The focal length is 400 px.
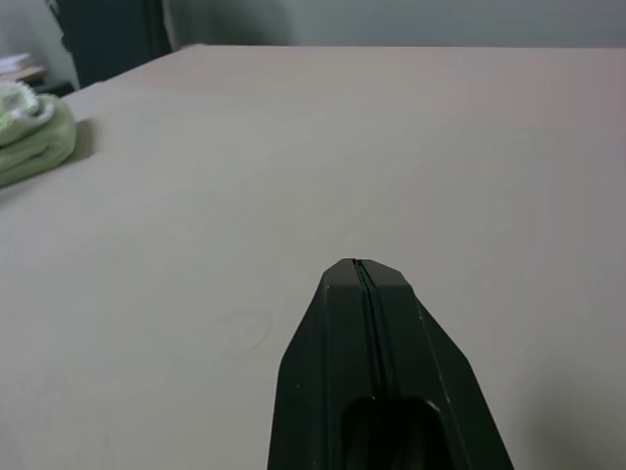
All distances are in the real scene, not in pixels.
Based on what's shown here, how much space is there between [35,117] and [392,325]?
473 mm

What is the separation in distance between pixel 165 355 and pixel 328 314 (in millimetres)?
149

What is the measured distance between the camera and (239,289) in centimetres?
21.9

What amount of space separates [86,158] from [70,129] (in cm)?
4.3

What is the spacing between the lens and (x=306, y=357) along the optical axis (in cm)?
6.5

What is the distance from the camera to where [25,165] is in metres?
0.405

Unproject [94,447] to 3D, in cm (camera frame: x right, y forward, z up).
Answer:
(-8.9, 16.3, -8.7)

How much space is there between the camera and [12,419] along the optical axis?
180mm

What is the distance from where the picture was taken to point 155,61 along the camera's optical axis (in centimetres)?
81.1

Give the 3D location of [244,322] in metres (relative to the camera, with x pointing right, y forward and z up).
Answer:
(-0.034, 0.201, -0.044)

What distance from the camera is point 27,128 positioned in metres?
0.395

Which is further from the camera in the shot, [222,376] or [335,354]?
[222,376]

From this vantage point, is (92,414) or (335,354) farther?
(92,414)

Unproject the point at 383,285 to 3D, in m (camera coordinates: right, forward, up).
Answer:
(0.013, 0.076, -0.010)

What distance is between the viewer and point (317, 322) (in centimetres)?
6.9

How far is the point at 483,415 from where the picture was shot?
0.058 m

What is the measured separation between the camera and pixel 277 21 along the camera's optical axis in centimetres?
84.9

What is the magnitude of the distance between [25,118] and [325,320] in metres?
0.455

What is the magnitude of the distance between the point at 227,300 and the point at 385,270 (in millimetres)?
147

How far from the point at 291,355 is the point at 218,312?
0.150m

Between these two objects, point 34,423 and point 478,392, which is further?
point 34,423
